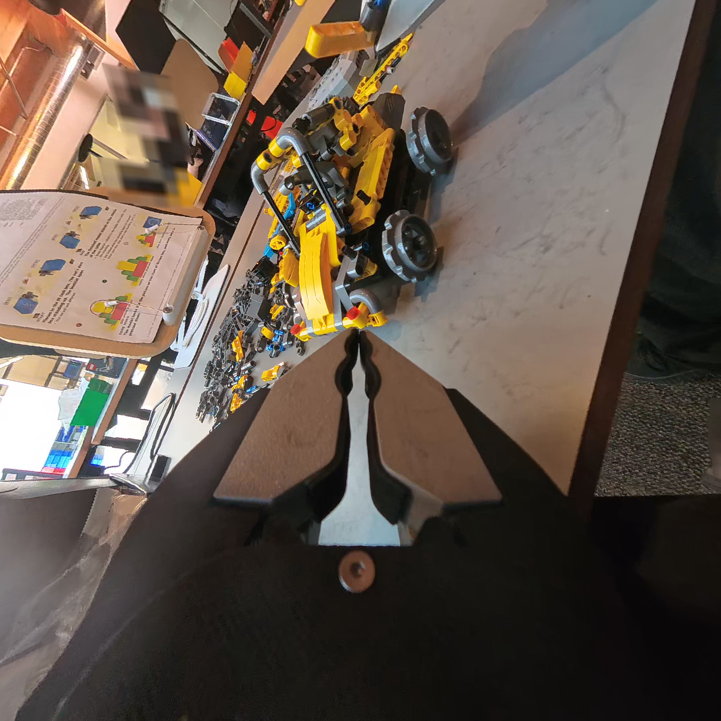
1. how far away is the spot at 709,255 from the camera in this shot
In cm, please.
Around 20.1 cm
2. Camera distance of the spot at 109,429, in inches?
Around 68.9 in
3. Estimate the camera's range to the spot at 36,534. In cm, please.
Around 26.9 cm
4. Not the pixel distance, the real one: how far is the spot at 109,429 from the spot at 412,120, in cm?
Around 222.4 cm
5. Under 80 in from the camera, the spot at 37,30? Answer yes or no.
No
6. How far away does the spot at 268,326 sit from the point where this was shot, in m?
Around 0.337 m
